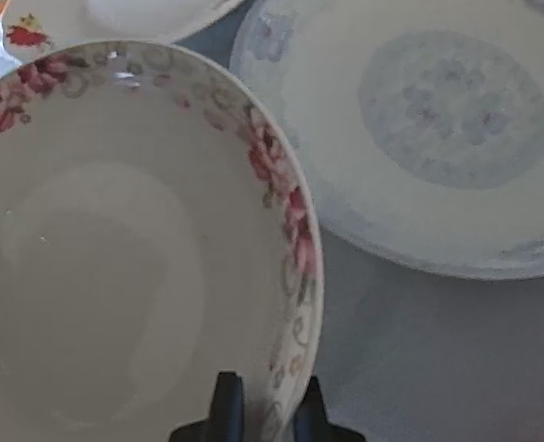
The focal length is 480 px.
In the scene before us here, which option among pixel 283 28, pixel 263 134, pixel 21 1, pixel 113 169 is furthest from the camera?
pixel 21 1

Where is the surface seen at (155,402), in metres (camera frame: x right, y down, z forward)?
(-0.037, 0.058, 0.141)

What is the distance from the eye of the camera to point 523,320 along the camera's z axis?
0.154 meters

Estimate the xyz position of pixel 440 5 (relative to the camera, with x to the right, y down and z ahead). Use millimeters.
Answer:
(83, -109, 208)

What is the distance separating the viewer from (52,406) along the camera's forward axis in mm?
145

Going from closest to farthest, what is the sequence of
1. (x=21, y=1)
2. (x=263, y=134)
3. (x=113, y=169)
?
(x=263, y=134) < (x=113, y=169) < (x=21, y=1)

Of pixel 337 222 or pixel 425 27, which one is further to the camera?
pixel 425 27

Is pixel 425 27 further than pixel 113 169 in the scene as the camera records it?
Yes

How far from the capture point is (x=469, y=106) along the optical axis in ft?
0.614

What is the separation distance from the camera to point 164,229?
0.514 ft

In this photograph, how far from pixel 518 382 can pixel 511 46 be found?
151 mm

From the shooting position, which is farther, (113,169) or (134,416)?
(113,169)

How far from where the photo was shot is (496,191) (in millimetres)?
170

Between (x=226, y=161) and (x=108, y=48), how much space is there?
0.062 m

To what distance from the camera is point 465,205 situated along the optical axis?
170mm

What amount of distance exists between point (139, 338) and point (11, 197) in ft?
0.269

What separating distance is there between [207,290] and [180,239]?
20 mm

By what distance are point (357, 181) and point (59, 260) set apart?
0.116 metres

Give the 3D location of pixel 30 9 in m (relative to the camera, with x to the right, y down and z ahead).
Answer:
(-0.150, -0.137, 0.250)

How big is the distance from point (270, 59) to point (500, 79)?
103mm

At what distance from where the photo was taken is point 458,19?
0.205 metres

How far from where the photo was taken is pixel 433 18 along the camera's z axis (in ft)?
0.681

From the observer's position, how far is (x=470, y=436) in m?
0.142
